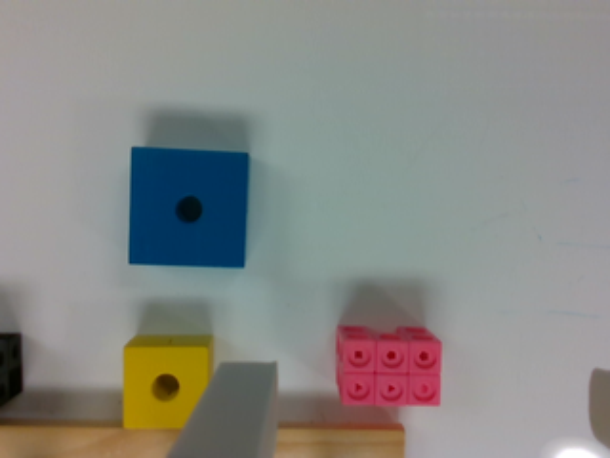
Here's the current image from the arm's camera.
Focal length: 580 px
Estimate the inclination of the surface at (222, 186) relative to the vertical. 89 degrees
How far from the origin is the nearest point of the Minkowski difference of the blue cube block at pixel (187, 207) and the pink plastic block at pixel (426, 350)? 11cm
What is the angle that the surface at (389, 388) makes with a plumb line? 89 degrees
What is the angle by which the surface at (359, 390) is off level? 4 degrees
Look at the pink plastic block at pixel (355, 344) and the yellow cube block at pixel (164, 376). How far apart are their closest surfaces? 8cm
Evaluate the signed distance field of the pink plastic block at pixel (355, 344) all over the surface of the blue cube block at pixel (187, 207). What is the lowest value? 7cm
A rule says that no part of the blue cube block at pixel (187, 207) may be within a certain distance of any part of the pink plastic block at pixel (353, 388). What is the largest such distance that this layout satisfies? 9cm
